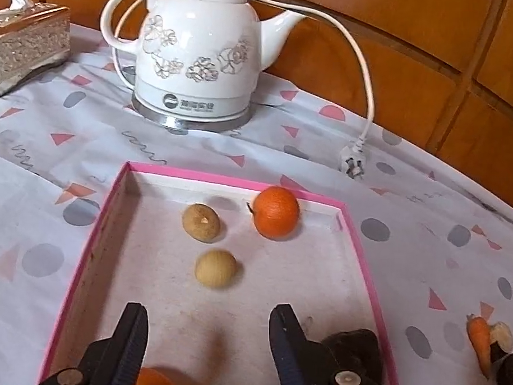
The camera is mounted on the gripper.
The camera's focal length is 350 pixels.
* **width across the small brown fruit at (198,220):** 2.9 cm
